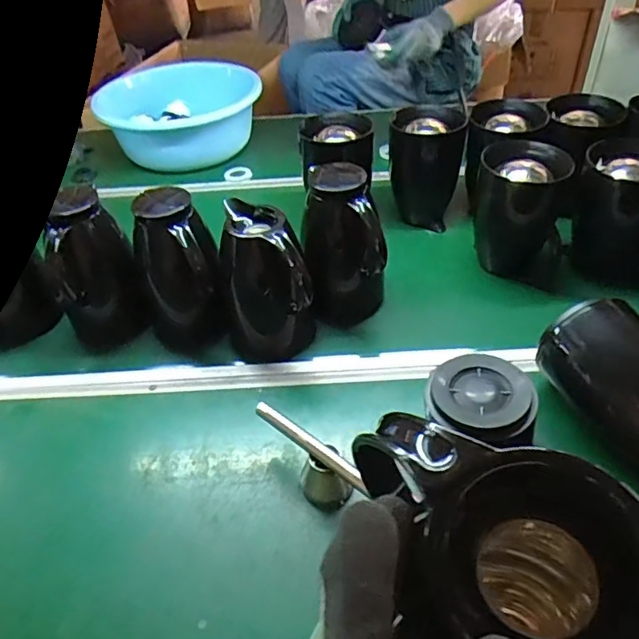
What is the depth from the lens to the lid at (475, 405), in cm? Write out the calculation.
Edges: (425, 399), (538, 399)
True size across the view: about 12.9 cm
Size in the image = 538 - 425 = 113 px
Focal length: about 560 px
Depth = focal length * true size / size in the image = 560 * 12.9 / 113 = 63.9 cm
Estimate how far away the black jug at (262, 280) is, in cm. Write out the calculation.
Edges: (256, 204), (277, 362)
True size across the view: about 22.1 cm
Size in the image = sqrt((277 - 256)^2 + (362 - 204)^2) = 159 px
Depth = focal length * true size / size in the image = 560 * 22.1 / 159 = 77.8 cm
